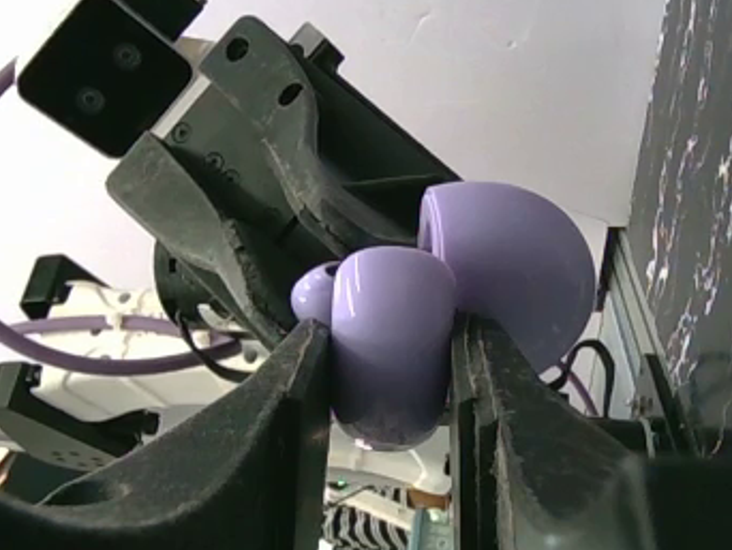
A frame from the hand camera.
point (437,167) depth estimate:
233 mm
camera range to point (596,60):
727 mm
lens-to-point (277,238) distance:
229 mm
point (525,437) depth from viewpoint:
88 mm
viewer distance to point (497,140):
778 mm
point (728,294) z-depth:
459 mm
